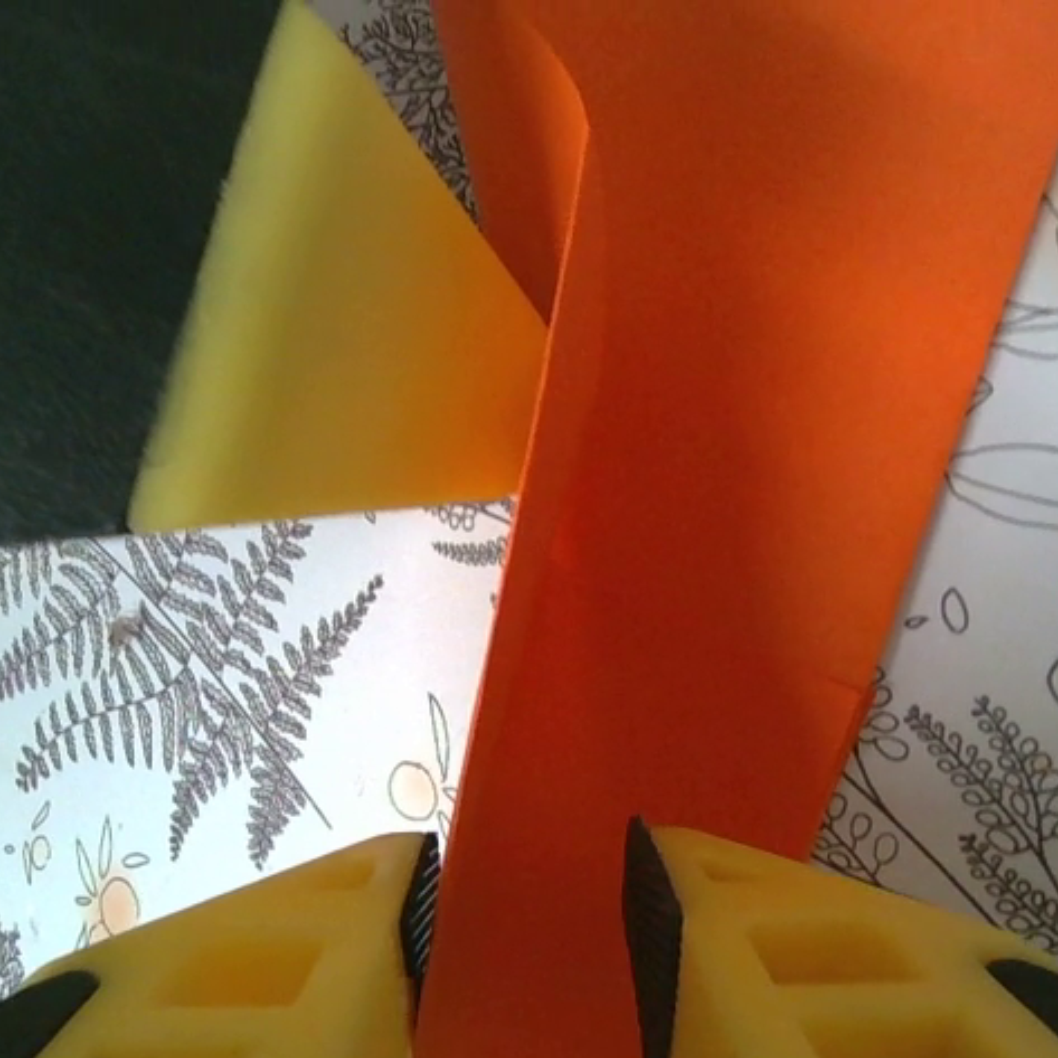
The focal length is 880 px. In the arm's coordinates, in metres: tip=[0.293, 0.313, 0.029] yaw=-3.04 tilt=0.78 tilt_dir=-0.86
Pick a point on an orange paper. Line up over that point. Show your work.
Orange paper: pixel (759, 206)
Going straight down, the gripper lands at: (584, 850)
Error right in the image: about 0.026 m
Error up in the image: about 0.075 m
Image right, in the arm's axes = (cos(yaw), sin(yaw)) = (cos(-3.04), sin(-3.04)) = (-0.995, -0.101)
Image up, in the arm's axes = (-sin(yaw), cos(yaw)) = (0.101, -0.995)
Move = error right * image right + error up * image up = 0.026 * (-0.995, -0.101) + 0.075 * (0.101, -0.995) = (-0.018, -0.077) m
New position = tip + move = (0.293, 0.313) + (-0.018, -0.077) = (0.275, 0.236) m
Distance to move = sqrt((-0.018)^2 + (-0.077)^2) = 0.079 m
Lined up already (within 0.02 m)? 0.079 >= 0.02, so no
